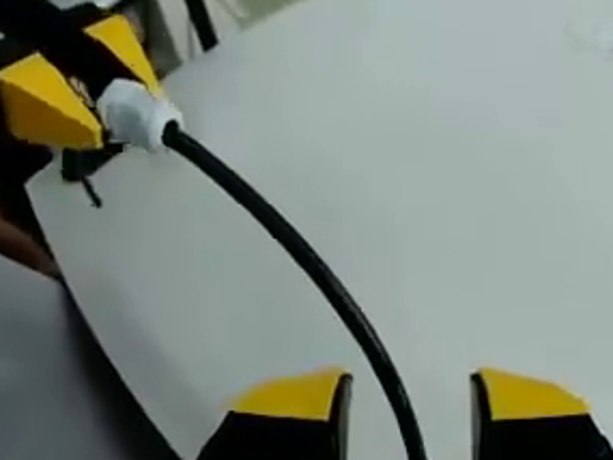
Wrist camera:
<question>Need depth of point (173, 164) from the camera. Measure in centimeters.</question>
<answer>The camera is 46.8cm from point (173, 164).</answer>
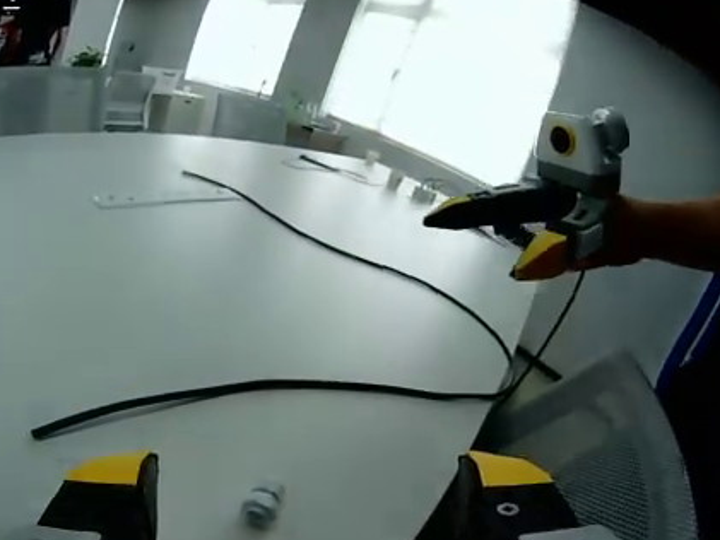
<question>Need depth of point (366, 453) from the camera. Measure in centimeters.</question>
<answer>The camera is 27.3cm from point (366, 453).</answer>
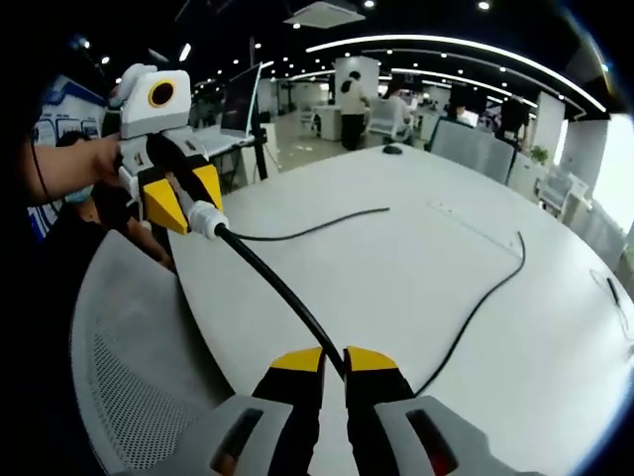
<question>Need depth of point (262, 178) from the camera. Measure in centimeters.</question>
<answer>The camera is 79.3cm from point (262, 178).</answer>
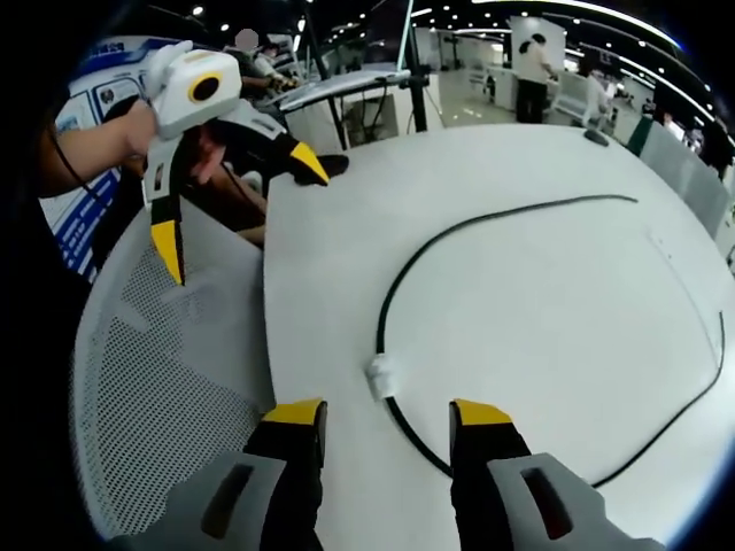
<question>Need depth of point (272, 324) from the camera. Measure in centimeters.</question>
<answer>The camera is 22.8cm from point (272, 324).</answer>
